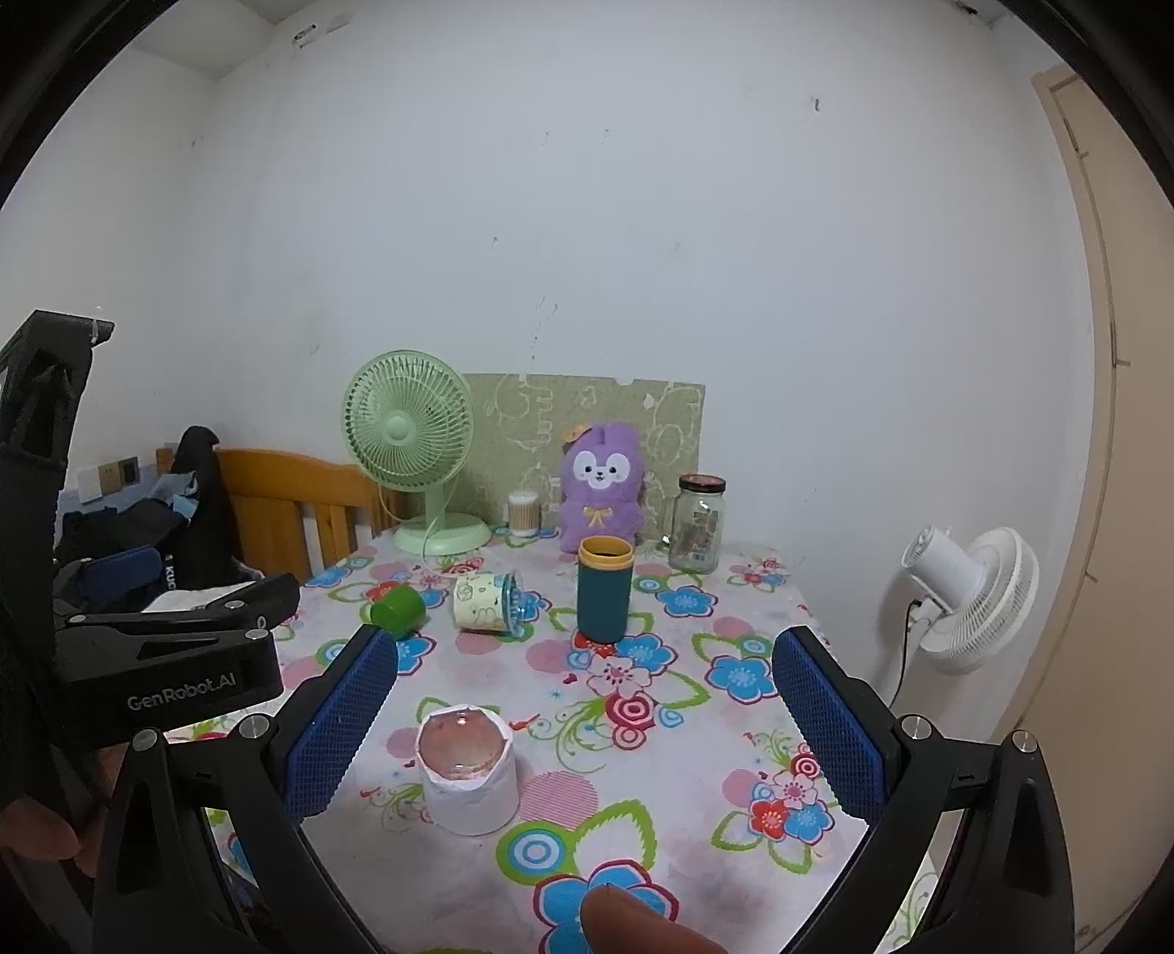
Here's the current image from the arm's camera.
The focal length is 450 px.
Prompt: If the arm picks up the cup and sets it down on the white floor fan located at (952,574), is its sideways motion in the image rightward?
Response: yes

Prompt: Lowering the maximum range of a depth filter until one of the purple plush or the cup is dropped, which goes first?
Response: the purple plush

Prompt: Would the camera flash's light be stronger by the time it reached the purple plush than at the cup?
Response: no

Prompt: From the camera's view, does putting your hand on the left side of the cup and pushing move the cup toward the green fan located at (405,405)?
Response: no

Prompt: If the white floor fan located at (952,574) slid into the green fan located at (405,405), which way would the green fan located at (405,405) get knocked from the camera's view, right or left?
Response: left

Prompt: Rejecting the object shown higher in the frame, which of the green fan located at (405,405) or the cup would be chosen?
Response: the cup

